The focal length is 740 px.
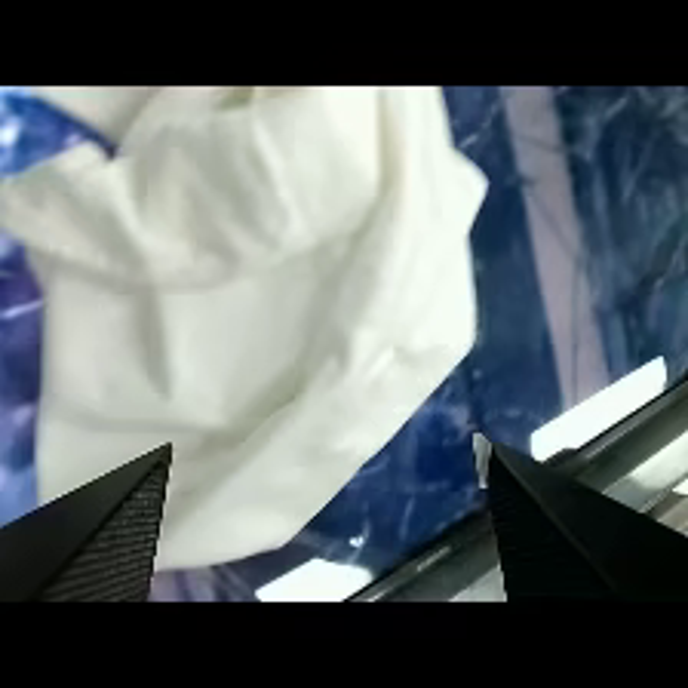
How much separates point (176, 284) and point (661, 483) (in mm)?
439

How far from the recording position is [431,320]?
1.336 ft

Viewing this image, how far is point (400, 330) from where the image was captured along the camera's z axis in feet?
1.295

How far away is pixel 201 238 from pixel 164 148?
0.039m

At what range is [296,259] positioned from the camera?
34.7 cm

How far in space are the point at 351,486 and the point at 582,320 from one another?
205 mm

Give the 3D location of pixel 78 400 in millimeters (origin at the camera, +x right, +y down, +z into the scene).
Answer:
(-98, 18, 298)

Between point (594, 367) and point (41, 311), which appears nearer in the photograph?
point (41, 311)

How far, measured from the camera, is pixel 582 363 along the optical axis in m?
0.508

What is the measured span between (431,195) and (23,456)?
0.237m

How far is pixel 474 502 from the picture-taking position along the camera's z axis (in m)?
0.474

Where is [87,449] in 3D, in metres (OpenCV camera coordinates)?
(-0.097, 0.039, 0.306)

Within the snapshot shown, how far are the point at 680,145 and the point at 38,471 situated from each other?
0.473m

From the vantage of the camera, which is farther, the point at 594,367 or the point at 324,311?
the point at 594,367

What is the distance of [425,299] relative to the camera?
0.402 m

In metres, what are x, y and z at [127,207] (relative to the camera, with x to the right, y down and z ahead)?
(-0.078, -0.060, 0.297)

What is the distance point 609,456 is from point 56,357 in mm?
413

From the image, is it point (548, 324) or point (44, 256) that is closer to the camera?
point (44, 256)

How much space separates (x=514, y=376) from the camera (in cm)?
47.0

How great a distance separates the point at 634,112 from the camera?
484 mm

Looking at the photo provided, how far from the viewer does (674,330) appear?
564 millimetres
